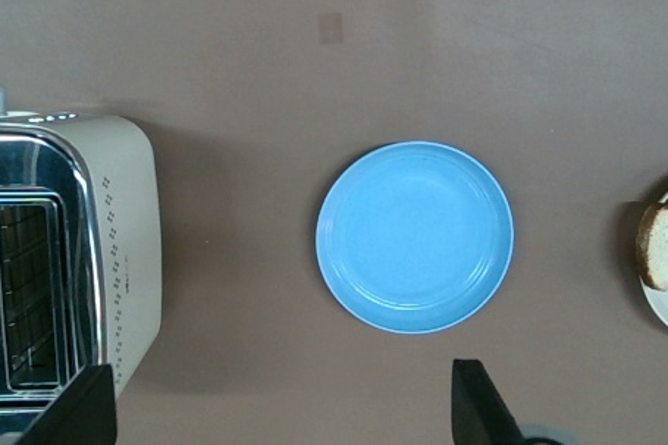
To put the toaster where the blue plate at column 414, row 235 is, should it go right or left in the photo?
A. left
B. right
B
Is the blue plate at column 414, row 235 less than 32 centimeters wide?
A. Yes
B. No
A
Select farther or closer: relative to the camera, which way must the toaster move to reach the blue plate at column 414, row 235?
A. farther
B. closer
A
